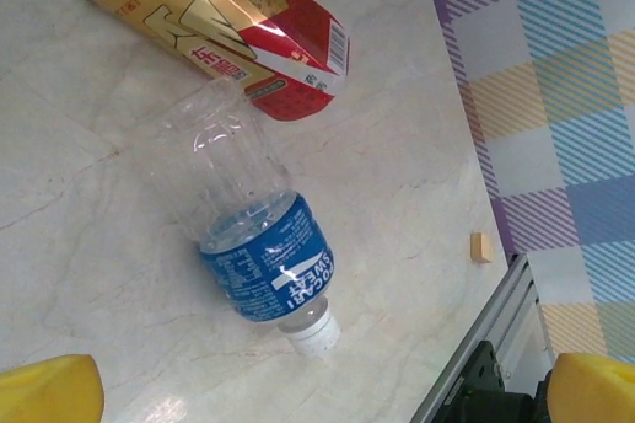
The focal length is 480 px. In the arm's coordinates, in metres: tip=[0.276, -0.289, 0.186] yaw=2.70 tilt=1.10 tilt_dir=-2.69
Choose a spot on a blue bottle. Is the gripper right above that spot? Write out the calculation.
Blue bottle: at (261, 247)
Spot straight below the gripper: (5, 370)
Offset right in the image ≈ 0.084 m
Offset up in the image ≈ 0.055 m
Image right, in the arm's axes = (cos(yaw), sin(yaw)) = (cos(2.70), sin(2.70)) = (-0.904, 0.427)
Image up, in the arm's axes = (-sin(yaw), cos(yaw)) = (-0.427, -0.904)
Move = offset right × image right + offset up × image up = 0.084 × (-0.904, 0.427) + 0.055 × (-0.427, -0.904) = (-0.099, -0.014) m
Goal = tip + move = (0.276, -0.289) + (-0.099, -0.014) = (0.177, -0.303) m
Distance to move = √((-0.099)² + (-0.014)²) = 0.100 m
Lined up (within 0.02 m)? 0.100 ≥ 0.02, so no
